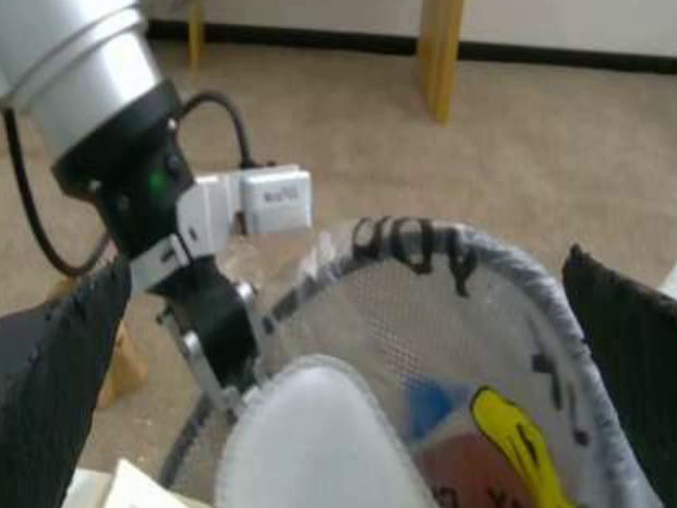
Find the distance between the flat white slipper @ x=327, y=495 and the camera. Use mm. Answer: 231
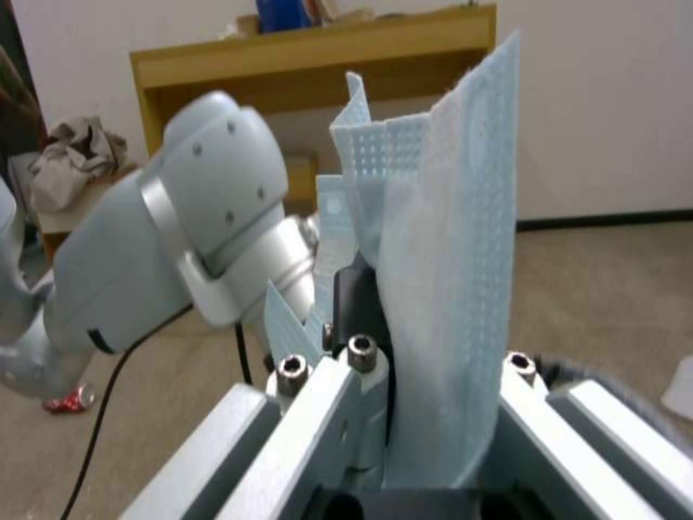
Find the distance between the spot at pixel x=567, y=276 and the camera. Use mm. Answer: 1457
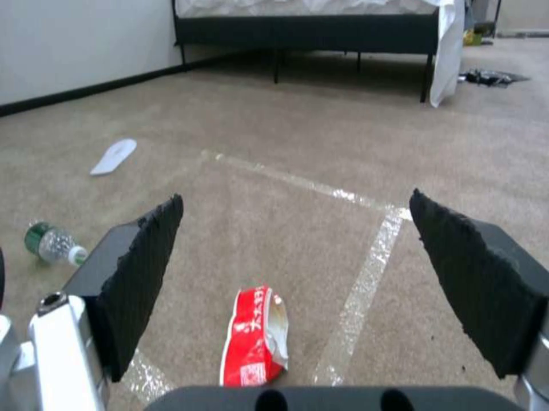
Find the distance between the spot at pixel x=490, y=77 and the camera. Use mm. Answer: 1781
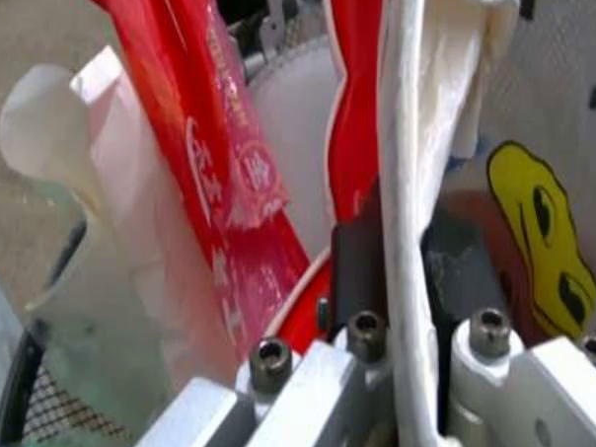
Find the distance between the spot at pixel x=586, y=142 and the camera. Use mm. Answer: 168
